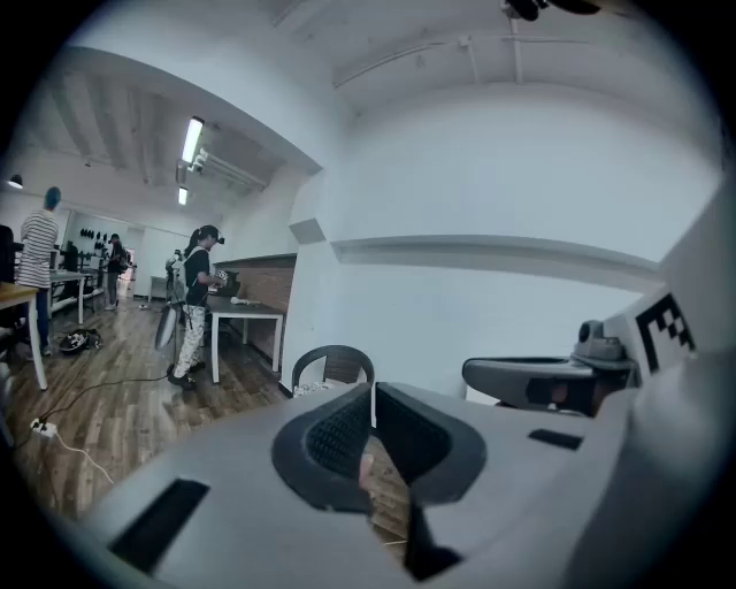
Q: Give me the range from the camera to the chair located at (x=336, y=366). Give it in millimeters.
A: 1242mm.
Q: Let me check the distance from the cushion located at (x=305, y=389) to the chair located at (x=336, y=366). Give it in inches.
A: It's about 11.3in.
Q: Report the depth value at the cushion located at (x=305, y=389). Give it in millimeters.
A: That's 1039mm.
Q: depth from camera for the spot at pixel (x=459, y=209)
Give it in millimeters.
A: About 875mm from the camera.
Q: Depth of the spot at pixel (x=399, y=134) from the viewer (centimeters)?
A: It's 115.3cm away.
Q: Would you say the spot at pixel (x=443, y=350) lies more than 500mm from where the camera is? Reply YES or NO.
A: YES.
